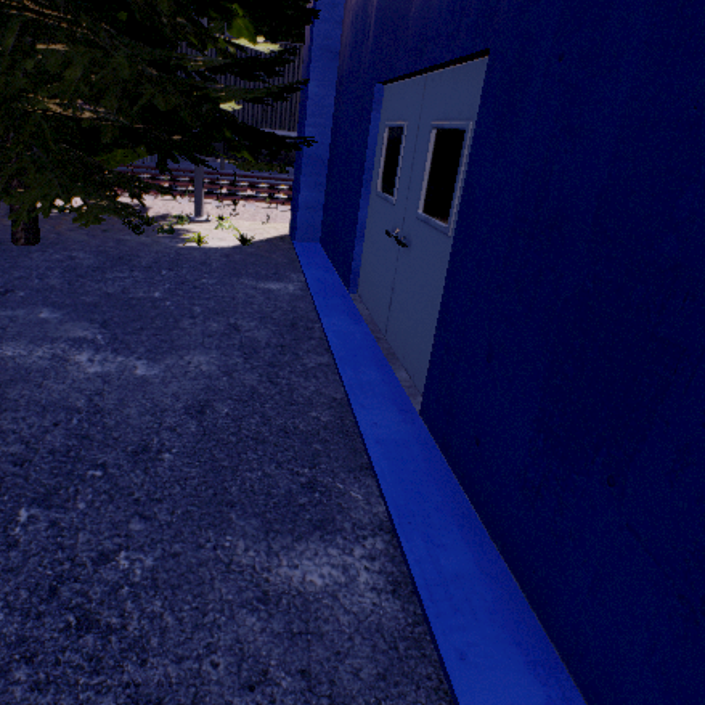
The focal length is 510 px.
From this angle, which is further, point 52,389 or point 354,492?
point 52,389

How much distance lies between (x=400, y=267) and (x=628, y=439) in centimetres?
323

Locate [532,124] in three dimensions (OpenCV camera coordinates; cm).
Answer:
(88, -114, 258)

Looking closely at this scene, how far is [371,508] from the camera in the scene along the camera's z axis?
3.04 m

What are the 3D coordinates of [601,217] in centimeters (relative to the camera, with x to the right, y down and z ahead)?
(97, -54, 210)

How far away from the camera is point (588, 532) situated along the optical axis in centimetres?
215

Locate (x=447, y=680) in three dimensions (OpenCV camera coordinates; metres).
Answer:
(0.36, 1.29, 2.17)

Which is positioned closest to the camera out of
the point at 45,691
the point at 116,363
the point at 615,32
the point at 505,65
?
the point at 45,691

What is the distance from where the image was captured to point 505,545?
9.05 ft

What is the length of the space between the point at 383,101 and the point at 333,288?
7.70ft

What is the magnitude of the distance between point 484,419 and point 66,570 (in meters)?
2.25

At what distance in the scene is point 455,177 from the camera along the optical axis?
12.5ft

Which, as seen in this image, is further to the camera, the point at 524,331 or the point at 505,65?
the point at 505,65

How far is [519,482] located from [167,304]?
432 centimetres

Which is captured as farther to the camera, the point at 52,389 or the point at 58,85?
the point at 58,85

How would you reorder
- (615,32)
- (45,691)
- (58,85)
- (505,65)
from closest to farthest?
(45,691), (615,32), (505,65), (58,85)

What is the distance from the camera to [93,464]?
118 inches

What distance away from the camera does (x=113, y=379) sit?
393 centimetres

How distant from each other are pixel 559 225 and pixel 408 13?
3396mm

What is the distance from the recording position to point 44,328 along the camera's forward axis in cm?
461

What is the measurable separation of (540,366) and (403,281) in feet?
8.16

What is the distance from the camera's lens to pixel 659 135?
1.82 m

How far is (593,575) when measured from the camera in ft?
6.97
